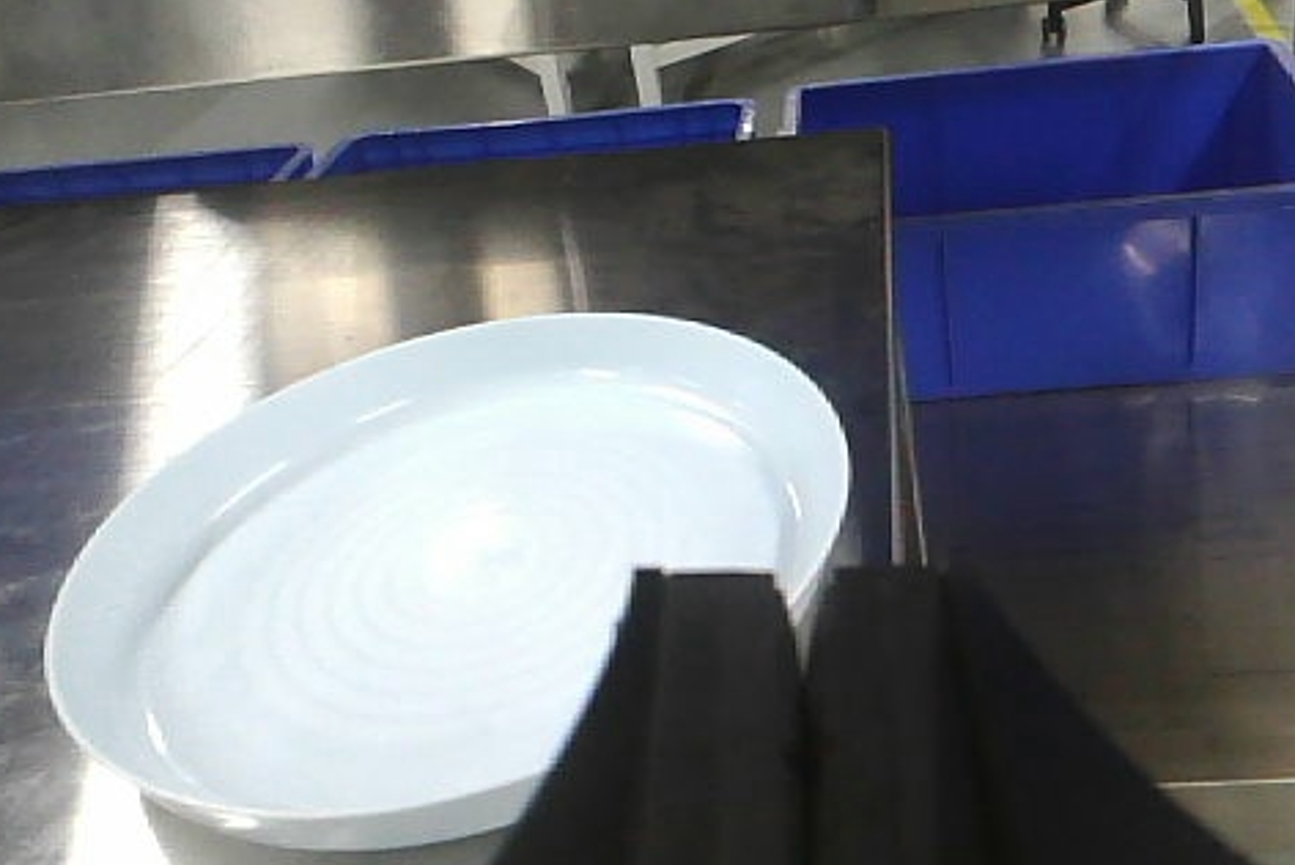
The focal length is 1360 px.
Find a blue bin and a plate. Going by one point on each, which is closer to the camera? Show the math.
Blue bin: pixel (1145, 215), depth ≈ 105.5 cm
Plate: pixel (336, 635), depth ≈ 33.1 cm
Compare the depths: 33.1 < 105.5
Closer to the camera: plate
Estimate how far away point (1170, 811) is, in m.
0.082
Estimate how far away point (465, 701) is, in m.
0.308
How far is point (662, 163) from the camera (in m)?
0.558
